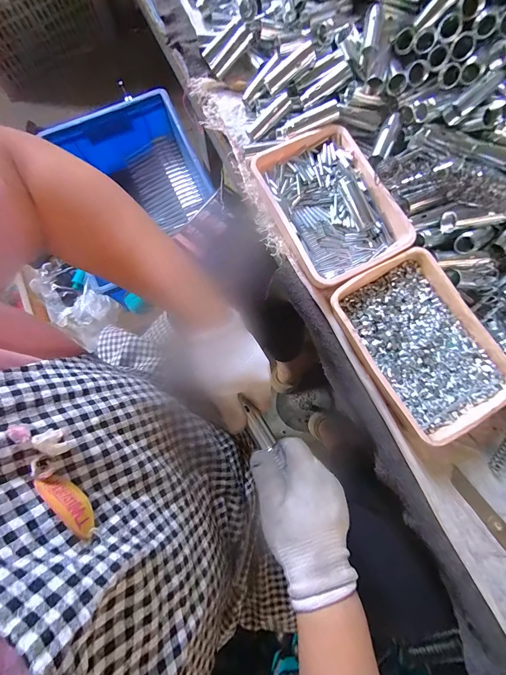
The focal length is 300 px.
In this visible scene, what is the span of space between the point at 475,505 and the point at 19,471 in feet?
1.433

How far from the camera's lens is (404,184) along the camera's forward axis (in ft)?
1.307

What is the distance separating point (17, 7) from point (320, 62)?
4.027ft

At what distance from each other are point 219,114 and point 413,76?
260mm

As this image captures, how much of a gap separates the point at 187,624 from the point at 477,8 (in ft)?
2.162

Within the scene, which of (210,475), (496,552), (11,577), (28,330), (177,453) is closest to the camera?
(11,577)

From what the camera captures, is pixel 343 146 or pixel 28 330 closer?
pixel 28 330

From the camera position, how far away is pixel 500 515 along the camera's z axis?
33.9 cm

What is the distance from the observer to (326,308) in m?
0.382

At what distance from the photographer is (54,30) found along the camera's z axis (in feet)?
3.569

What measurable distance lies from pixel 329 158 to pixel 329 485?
0.399 metres

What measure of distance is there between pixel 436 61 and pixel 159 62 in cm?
143.5

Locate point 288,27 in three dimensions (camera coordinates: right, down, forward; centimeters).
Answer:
(5.0, -43.4, 42.4)

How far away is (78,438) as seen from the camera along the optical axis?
18.9 centimetres

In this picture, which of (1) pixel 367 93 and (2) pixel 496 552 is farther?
(1) pixel 367 93

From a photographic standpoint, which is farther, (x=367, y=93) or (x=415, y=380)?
(x=367, y=93)

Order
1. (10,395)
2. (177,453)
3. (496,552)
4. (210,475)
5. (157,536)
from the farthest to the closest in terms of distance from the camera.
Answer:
(496,552)
(210,475)
(177,453)
(157,536)
(10,395)

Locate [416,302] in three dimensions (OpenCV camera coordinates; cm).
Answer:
(20.2, -4.4, 37.5)

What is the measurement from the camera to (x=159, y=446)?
0.807ft

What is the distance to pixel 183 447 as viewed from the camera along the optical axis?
0.281 metres

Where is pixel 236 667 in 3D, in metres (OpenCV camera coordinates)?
(-0.029, 0.595, 0.546)

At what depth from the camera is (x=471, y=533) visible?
33.9 cm

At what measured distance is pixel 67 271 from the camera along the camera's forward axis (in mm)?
711
